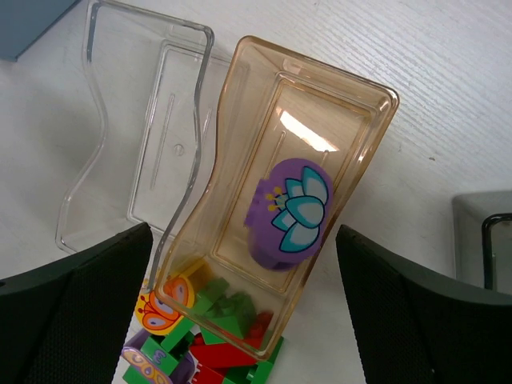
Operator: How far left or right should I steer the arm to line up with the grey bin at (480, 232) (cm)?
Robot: 10.4 to the right
